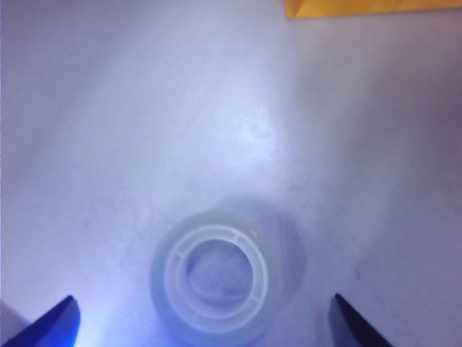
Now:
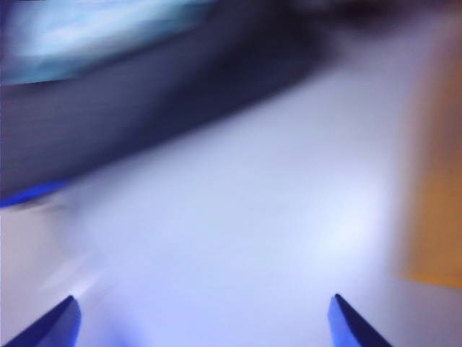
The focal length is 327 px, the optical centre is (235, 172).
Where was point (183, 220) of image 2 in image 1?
out of view
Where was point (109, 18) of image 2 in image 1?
out of view
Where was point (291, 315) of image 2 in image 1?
[111, 114]
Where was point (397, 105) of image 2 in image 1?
out of view
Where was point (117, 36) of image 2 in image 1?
out of view
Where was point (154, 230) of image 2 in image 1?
out of view
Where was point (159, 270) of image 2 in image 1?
out of view
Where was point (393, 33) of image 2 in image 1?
out of view
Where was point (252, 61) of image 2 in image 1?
out of view
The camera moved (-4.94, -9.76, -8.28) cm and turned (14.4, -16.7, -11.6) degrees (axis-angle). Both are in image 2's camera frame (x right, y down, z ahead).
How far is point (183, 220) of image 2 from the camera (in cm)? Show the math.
Match in image 1: out of view, so can't triangulate
Depth by eye ≈ 30.1 cm
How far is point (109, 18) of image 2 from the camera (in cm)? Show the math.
Match in image 1: out of view, so can't triangulate
Depth by eye ≈ 36.5 cm
